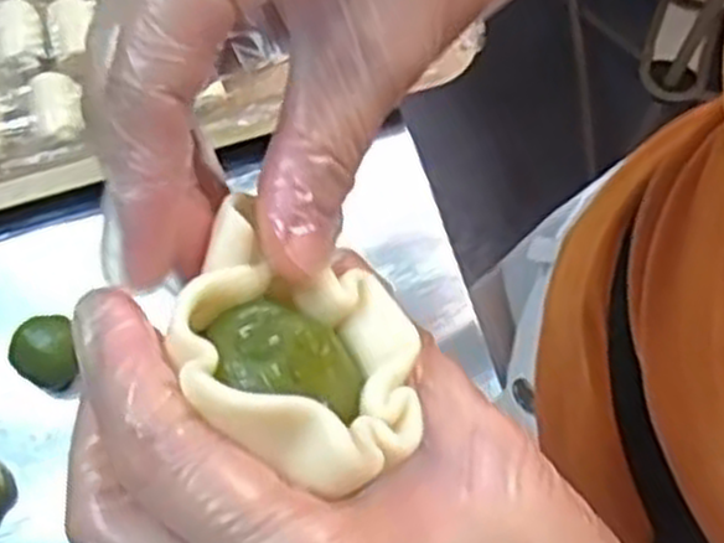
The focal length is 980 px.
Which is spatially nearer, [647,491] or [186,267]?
[186,267]

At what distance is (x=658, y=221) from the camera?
37.1cm

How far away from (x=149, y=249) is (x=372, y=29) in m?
0.062

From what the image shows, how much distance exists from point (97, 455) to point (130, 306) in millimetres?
28

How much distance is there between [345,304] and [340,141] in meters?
0.034

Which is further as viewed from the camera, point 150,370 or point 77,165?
point 77,165

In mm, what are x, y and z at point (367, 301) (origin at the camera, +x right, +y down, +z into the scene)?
(1, 6, 206)

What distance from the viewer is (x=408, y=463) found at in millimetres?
188

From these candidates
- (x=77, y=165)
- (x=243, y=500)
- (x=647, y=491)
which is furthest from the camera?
(x=77, y=165)

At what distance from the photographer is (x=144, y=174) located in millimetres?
182

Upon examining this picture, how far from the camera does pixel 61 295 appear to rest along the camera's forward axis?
1.049 m

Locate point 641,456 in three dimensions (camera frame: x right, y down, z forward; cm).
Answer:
(10.7, 7.1, 37.6)

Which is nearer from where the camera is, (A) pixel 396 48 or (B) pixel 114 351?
(B) pixel 114 351

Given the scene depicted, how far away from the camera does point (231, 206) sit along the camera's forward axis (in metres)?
0.198

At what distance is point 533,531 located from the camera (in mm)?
190

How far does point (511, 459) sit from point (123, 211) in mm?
91

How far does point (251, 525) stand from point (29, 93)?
1.583 feet

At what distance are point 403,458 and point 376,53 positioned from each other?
8.0 cm

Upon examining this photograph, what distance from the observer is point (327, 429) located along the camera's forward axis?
0.570 ft

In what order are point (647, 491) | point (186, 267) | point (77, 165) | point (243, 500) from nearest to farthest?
point (243, 500) < point (186, 267) < point (647, 491) < point (77, 165)

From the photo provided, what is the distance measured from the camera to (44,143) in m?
0.580

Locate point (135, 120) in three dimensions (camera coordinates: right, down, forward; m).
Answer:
(-0.041, -0.028, 0.179)

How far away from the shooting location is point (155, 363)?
0.582ft
